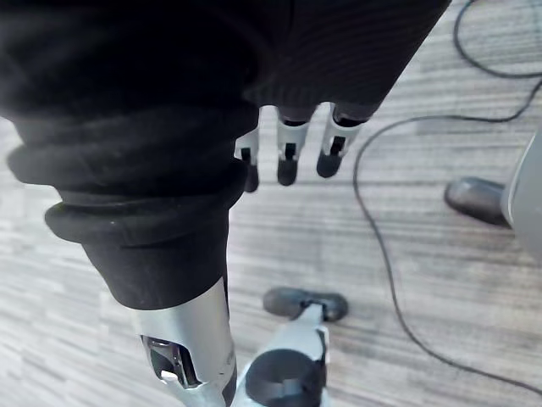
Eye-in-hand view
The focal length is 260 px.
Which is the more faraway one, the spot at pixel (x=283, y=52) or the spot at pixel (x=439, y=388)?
the spot at pixel (x=439, y=388)
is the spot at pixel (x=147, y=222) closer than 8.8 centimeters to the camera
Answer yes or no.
yes
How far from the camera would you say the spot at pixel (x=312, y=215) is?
about 64 centimeters
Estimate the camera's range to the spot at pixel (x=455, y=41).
about 53 centimeters
